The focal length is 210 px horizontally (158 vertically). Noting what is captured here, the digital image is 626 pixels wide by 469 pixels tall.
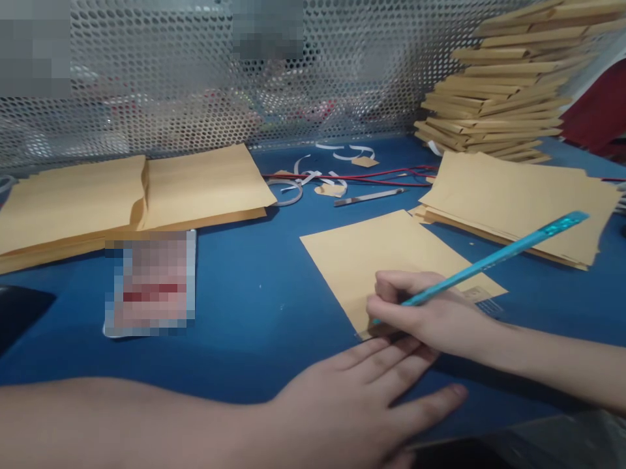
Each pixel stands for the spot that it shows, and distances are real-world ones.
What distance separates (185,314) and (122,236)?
0.161 m

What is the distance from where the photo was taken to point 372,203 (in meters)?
0.347

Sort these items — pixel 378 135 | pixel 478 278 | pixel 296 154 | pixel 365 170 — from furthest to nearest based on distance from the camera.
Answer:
pixel 378 135 > pixel 296 154 > pixel 365 170 > pixel 478 278

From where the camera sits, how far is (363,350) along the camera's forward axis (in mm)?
193

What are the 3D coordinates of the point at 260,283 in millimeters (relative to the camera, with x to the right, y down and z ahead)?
(-63, 77, 247)

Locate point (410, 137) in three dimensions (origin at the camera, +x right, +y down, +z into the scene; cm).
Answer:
(22.9, -30.7, 51.6)

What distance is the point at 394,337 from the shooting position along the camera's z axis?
0.686 feet

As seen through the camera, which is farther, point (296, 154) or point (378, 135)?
point (378, 135)

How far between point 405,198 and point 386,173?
0.089 m

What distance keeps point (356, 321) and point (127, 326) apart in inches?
9.73

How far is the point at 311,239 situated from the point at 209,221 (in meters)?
0.151

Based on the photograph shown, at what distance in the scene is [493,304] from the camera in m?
0.241

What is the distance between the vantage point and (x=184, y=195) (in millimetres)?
341

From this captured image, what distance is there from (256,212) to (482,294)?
310mm

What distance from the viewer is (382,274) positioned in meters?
0.191

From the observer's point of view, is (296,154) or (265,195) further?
(296,154)

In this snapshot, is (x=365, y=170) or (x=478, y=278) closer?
(x=478, y=278)

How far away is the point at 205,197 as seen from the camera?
336 millimetres

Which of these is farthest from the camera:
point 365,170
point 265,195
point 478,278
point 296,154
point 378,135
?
point 378,135

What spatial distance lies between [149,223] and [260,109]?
42.9 cm

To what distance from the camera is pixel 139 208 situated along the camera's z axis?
313 millimetres

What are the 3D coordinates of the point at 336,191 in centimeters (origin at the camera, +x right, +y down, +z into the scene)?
(3.9, -10.2, 37.2)

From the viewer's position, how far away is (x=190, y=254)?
0.861ft
